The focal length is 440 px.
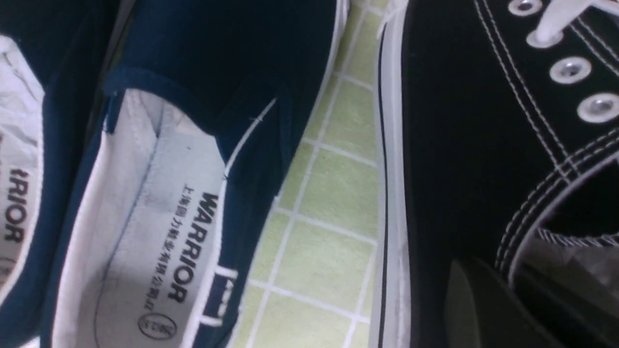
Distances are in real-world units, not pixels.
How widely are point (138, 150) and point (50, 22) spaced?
0.057 meters

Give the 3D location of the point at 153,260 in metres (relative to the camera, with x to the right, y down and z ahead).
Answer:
(-0.072, 0.040, 0.202)

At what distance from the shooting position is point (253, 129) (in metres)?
0.177

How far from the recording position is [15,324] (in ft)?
0.497

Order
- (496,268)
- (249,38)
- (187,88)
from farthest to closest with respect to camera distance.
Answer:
1. (249,38)
2. (187,88)
3. (496,268)

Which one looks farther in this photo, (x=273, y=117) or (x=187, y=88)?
(x=273, y=117)

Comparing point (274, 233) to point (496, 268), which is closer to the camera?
point (496, 268)

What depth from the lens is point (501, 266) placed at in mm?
115

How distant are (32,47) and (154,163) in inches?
2.66

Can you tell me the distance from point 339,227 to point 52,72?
0.475ft

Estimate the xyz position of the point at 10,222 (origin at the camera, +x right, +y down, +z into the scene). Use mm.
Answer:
(-132, 21, 195)

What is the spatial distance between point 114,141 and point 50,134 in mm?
21

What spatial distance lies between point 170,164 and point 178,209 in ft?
0.071

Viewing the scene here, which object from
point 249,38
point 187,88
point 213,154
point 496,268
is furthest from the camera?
point 213,154

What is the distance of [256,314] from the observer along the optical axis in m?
0.224

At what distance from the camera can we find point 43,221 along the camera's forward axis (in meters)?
0.159

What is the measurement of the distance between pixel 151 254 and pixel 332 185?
0.313ft

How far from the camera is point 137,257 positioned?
20.0 centimetres

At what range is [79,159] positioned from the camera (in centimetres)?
16.7

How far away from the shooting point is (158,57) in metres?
0.146

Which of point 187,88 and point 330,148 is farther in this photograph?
point 330,148

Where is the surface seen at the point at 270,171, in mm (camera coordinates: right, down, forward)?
(-17, -1, 190)

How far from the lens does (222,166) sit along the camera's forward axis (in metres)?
0.210
